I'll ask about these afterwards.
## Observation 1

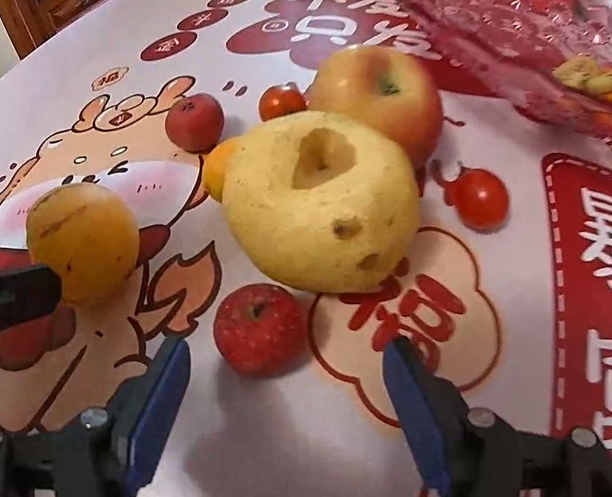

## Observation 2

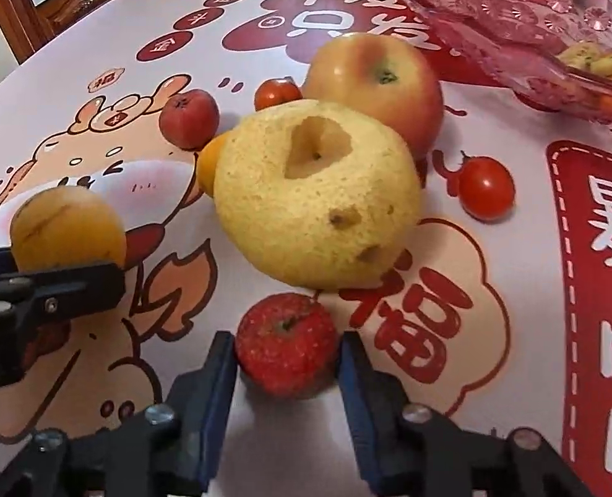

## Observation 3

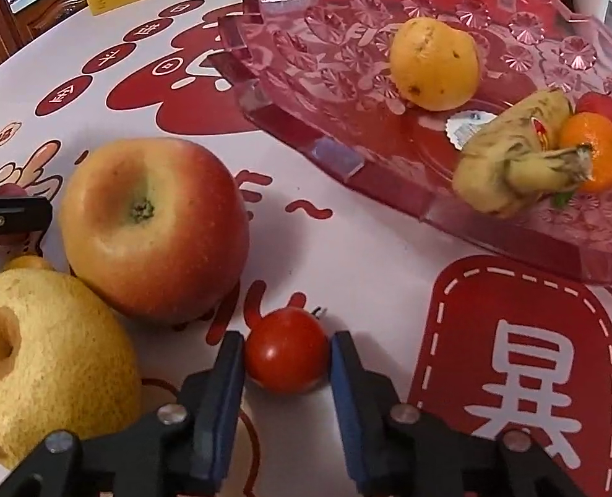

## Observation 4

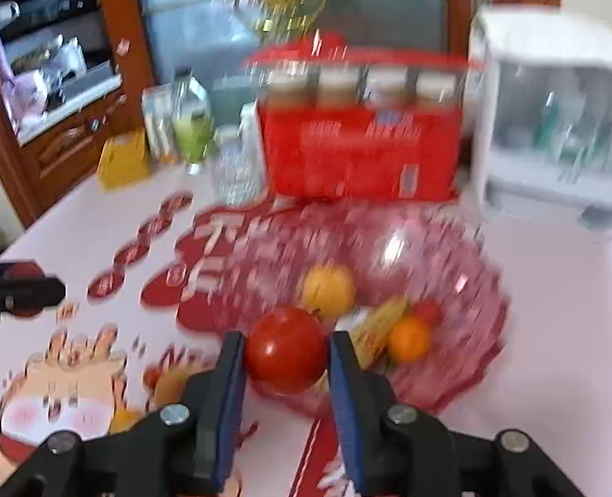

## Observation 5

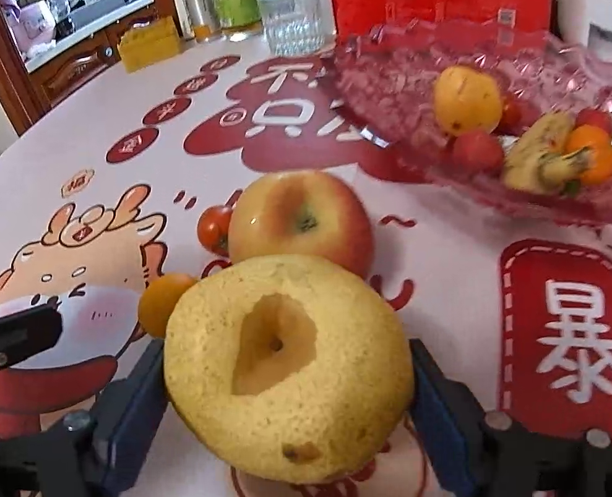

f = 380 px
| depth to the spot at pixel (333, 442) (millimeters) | 79 |
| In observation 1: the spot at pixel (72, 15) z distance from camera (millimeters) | 1023 |
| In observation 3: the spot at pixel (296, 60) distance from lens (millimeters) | 175 |
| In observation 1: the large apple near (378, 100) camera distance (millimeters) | 152 |
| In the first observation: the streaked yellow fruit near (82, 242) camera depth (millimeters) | 126 |
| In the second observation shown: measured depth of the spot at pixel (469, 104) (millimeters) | 213 |
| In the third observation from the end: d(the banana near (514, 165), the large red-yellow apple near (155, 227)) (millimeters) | 107 |
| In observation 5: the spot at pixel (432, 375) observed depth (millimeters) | 94 |
